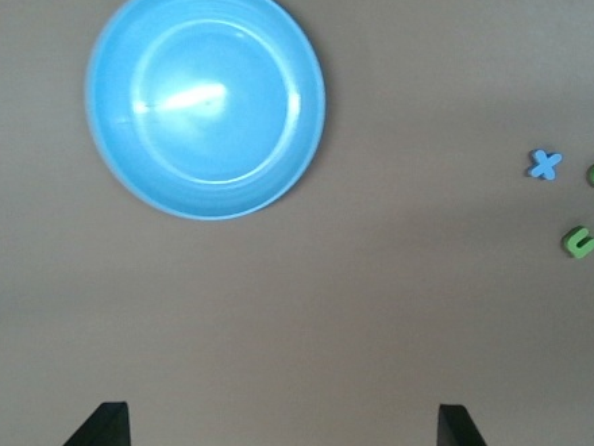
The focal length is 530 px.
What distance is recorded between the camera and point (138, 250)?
0.503 meters

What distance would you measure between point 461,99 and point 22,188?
1.343 ft

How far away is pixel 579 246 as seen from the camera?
47.9 cm

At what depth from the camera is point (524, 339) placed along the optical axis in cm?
50.5

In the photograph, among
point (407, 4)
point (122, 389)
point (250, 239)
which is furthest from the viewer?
point (122, 389)

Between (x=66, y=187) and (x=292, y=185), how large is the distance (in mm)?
210

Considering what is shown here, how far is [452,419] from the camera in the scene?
136mm

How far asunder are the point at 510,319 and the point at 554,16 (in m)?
0.277

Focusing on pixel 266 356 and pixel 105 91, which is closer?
pixel 105 91

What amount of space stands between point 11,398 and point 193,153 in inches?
12.83

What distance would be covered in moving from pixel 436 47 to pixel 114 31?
0.891 ft

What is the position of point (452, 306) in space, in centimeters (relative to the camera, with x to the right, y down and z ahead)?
(15.1, 8.1, 50.0)

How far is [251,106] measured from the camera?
1.519ft

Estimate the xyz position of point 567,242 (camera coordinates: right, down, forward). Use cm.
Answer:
(25.2, 1.8, 47.6)

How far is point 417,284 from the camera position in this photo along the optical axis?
19.59 inches

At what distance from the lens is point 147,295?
51.3 cm

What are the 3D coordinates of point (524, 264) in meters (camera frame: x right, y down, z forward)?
(0.217, 0.039, 0.488)

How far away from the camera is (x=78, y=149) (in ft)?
1.589

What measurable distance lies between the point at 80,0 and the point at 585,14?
0.431 meters

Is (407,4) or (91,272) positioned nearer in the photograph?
(407,4)

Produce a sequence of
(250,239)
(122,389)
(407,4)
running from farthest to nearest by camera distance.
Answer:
(122,389) → (250,239) → (407,4)

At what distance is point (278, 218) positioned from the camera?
0.490m

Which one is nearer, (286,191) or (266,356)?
(286,191)
